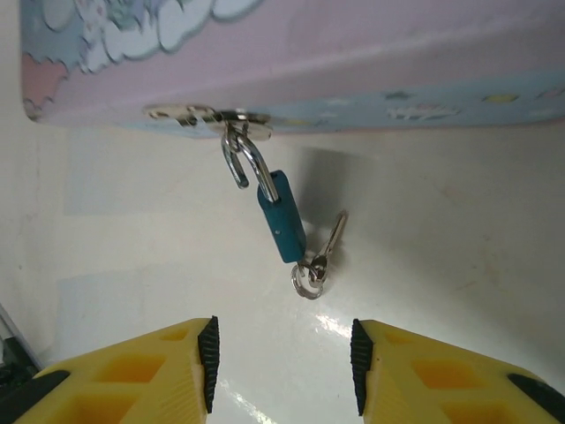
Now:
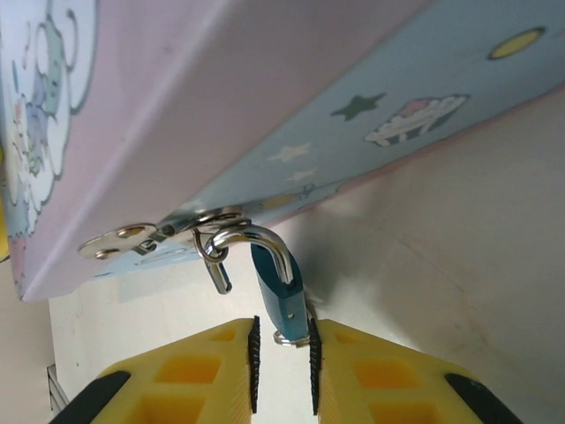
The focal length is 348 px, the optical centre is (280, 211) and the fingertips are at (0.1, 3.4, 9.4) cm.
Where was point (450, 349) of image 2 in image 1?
[462, 284]
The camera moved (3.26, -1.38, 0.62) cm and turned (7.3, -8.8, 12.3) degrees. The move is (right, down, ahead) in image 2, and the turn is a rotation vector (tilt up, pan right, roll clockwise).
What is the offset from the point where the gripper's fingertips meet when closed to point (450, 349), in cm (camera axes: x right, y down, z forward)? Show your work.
In image 1: (462, 284)
Lens distortion: small
Corrected for the turn = (462, 284) rotated by (-7.3, 8.8, -12.3) degrees = (562, 289)
Disparity in x = 562 - 450 = 112 px
Pixels from centre = 562 - 280 = 282 px
Depth = (focal length * move right - pixels from centre * move ahead) / disparity = (348 * 3.26 - 282 * 0.62) / 112 = (1134.48 - 174.84) / 112 = 959.64 / 112 = 8.6 cm
Right of the camera = (x - centre x) * depth / focal length = (450 - 280) * 8.6 / 348 = 4.2 cm
Down from the camera = (y - centre y) * depth / focal length = (349 - 211) * 8.6 / 348 = 3.4 cm
From the fingertips = (right, down, depth) - fingertips = (4.2, 3.4, 8.6) - (0.1, 3.4, 9.4) = (4.1, 0.0, -0.8) cm
Is that point where the fingertips would close? maybe
